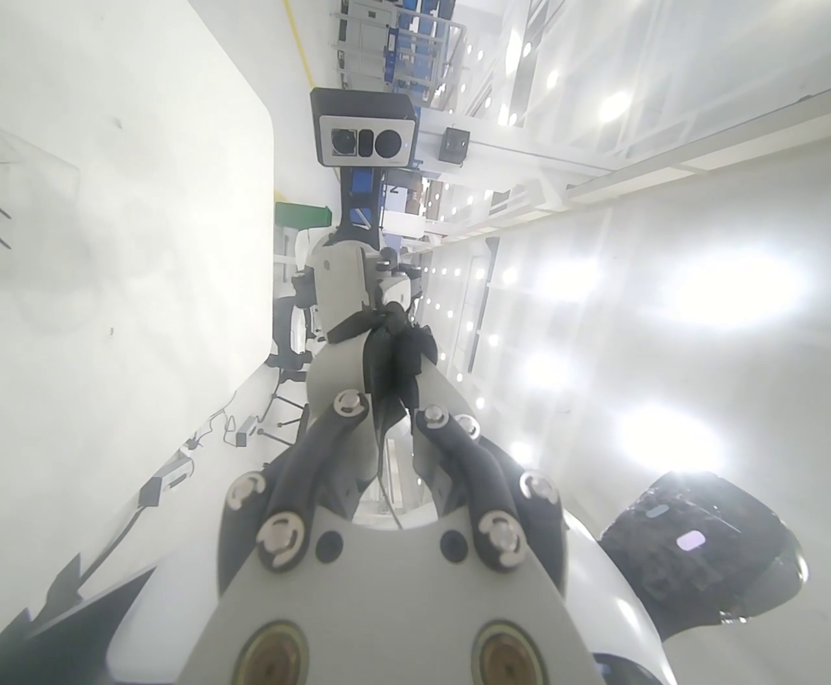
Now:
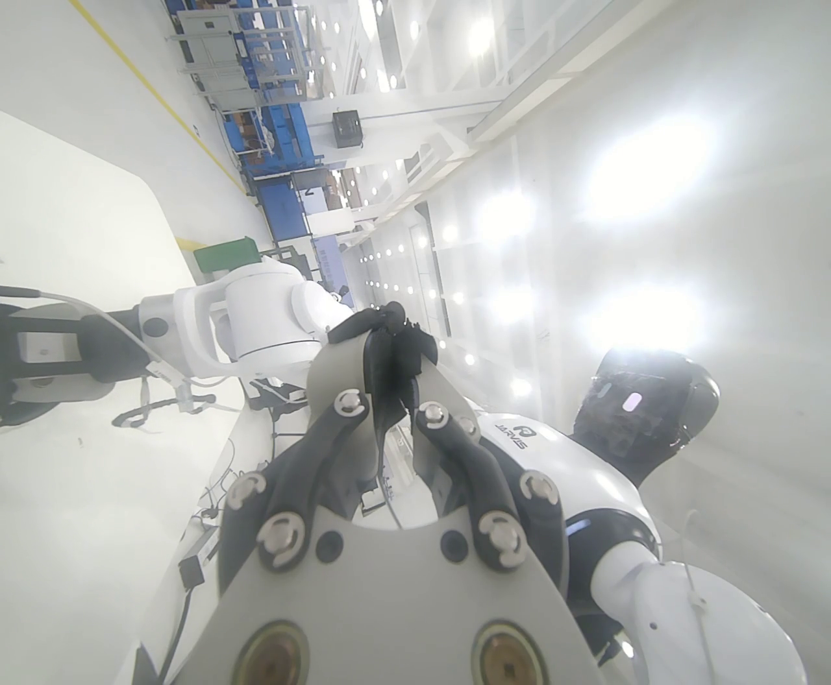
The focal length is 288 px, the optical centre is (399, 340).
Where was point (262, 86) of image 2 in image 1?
[395, 82]
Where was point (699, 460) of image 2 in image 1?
hidden
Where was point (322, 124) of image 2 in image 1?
[433, 134]
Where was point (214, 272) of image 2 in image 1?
[286, 227]
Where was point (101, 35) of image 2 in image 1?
out of view
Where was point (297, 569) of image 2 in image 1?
on the gripper
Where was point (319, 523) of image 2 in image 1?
on the gripper
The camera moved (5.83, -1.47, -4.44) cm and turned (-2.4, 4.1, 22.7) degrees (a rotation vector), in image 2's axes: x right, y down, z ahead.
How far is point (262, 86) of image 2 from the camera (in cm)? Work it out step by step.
In image 1: (395, 82)
Lens distortion: small
Without the rotation = (395, 82) rotated by (2.4, -4.1, -22.7) degrees = (267, 82)
Disparity in x = 267 − 262 = 5 px, too small to triangulate
Depth by eye ≈ 443.4 cm
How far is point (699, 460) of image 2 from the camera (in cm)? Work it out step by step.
In image 1: hidden, so can't triangulate
Depth by eye ≈ 253.7 cm
